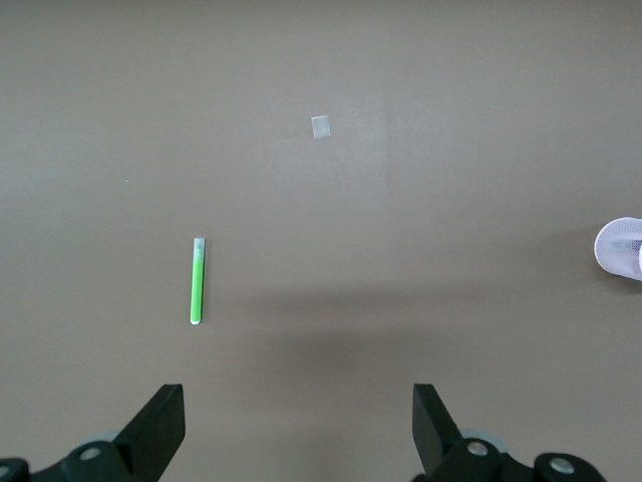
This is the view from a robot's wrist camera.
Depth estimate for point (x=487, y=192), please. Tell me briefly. Depth: 544 mm.
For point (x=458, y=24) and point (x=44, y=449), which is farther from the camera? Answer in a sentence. I think point (x=44, y=449).
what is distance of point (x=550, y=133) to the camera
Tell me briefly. About 528 mm.
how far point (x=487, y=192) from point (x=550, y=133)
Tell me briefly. Close to 115 mm.
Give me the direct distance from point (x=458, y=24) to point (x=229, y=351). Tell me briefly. About 574 mm.
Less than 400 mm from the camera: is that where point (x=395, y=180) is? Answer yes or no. no
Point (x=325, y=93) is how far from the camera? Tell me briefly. Looks like 547 mm.
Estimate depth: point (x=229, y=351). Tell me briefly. 600 mm, roughly.
